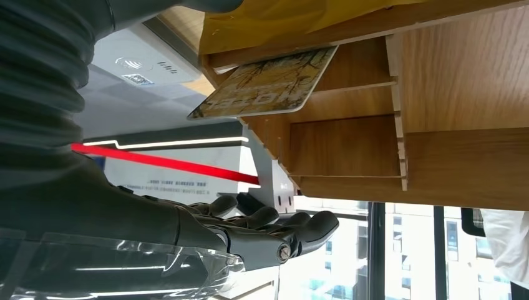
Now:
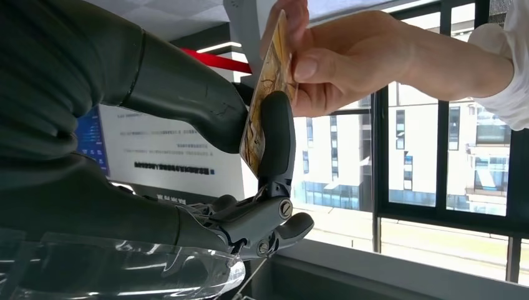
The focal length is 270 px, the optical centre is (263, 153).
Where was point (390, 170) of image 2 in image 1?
[387, 275]
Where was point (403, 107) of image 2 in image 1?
[400, 215]
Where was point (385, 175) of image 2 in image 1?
[382, 279]
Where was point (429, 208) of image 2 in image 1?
out of view
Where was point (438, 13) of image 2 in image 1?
hidden
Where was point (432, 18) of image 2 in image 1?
hidden
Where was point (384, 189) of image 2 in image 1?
[381, 295]
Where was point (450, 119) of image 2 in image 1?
[447, 229]
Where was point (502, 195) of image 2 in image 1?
out of view
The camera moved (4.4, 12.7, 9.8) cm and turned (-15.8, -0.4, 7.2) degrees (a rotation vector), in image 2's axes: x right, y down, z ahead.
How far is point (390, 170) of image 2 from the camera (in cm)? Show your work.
Same point in image 1: (387, 275)
Lens distortion: small
Without the rotation = (387, 275) rotated by (15.8, 0.4, -7.2) degrees = (389, 179)
Shift in y = 179 - 170 = 9 px, too small to triangulate
Estimated depth ≈ 339.2 cm
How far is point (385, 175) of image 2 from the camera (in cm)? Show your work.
Same point in image 1: (382, 279)
Lens distortion: small
Without the rotation = (382, 279) rotated by (15.8, 0.4, -7.2) degrees = (384, 183)
Shift in y = 183 - 175 = 8 px, too small to triangulate
Estimated depth ≈ 339.9 cm
